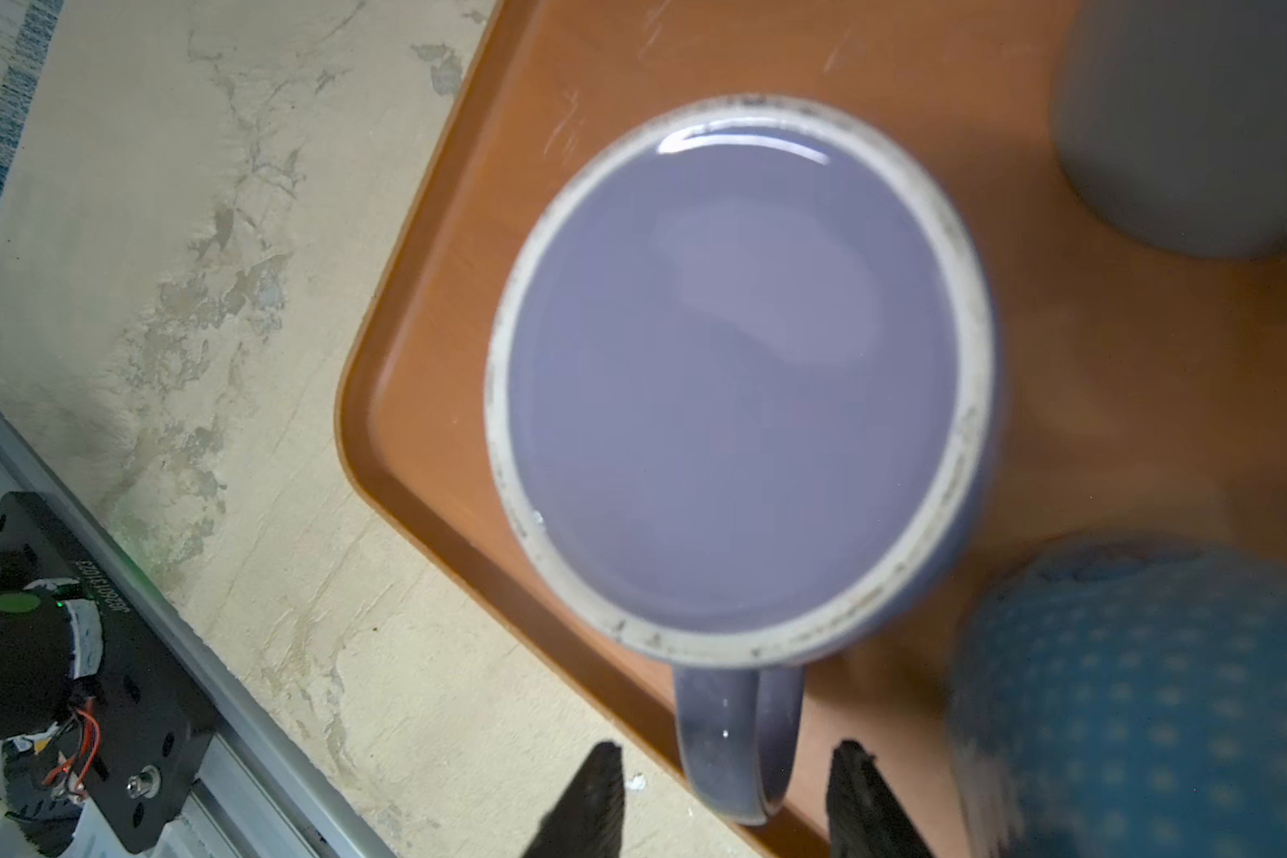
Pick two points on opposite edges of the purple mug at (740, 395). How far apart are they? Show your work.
Physical span ≈ 7.2 cm
Opposite edges: (582, 619), (910, 158)
Apparent span = √((910 - 582)² + (619 - 158)²) = 566 px
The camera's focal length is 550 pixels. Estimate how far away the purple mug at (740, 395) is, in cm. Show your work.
Depth = focal length × physical span / apparent span = 550 × 7.2 / 566 = 7.0 cm
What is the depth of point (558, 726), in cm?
18.4
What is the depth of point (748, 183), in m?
0.076
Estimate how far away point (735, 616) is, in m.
0.072
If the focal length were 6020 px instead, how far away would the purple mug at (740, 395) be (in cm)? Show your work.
Depth = focal length × physical span / apparent span = 6020 × 7.2 / 566 = 76.6 cm
